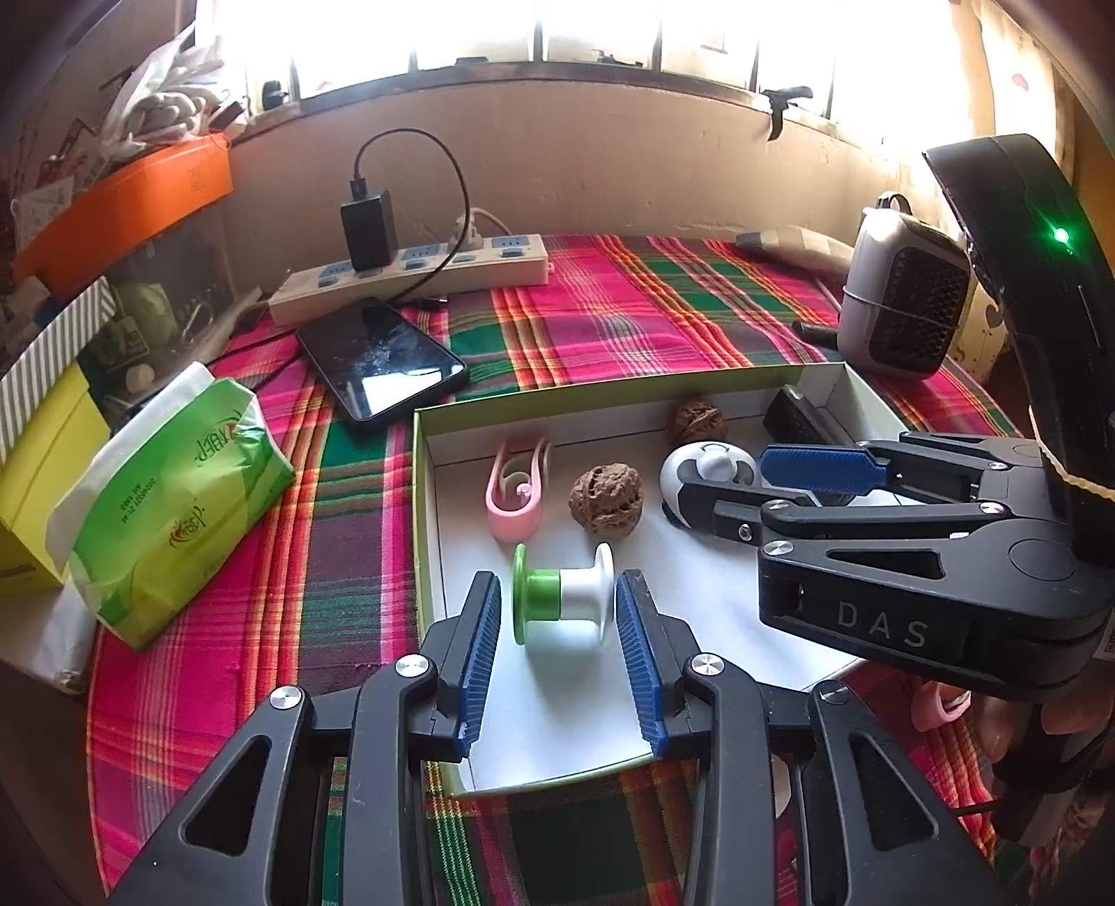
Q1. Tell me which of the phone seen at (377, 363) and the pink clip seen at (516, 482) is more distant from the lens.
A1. phone

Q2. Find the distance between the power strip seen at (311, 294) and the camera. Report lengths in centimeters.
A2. 30.1

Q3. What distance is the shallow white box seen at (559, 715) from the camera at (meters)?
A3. 0.126

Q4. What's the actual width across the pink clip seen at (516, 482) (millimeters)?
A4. 22

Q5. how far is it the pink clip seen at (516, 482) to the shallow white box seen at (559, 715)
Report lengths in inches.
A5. 3.6

